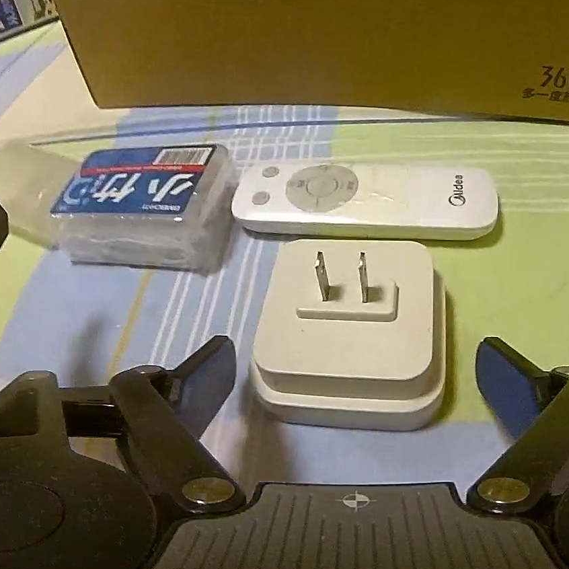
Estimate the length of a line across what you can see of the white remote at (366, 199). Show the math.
True span ≈ 11.5 cm
Edges: (234, 195), (499, 205)
Apparent span = √((499 - 234)² + (205 - 195)²) = 265 px
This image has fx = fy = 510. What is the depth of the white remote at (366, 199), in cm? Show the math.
Depth = focal length · true span / apparent span = 510 · 11.5 / 265 = 22.1 cm
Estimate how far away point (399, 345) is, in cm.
12.6
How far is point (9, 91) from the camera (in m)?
0.367
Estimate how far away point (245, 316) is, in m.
0.190
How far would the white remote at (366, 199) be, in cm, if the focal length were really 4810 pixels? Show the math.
Depth = focal length · true span / apparent span = 4810 · 11.5 / 265 = 208.7 cm
